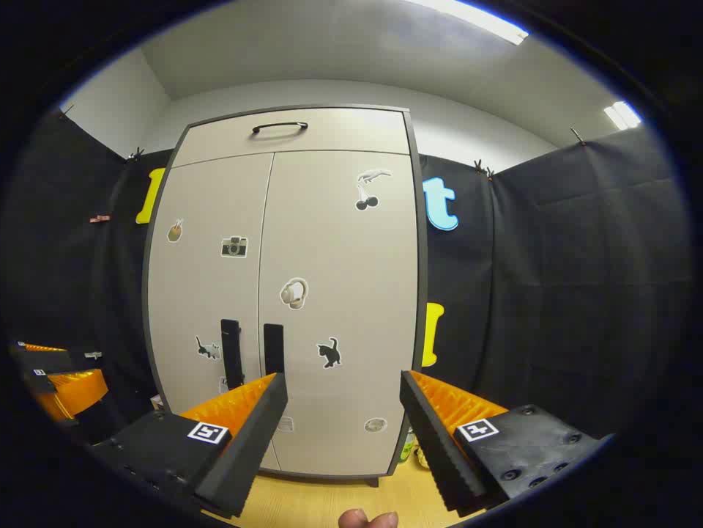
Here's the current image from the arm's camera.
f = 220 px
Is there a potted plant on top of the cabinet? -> No, there isn't.
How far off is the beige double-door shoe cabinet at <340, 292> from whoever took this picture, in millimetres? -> roughly 337 mm
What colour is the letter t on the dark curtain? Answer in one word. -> Blue
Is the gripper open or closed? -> The gripper is open.
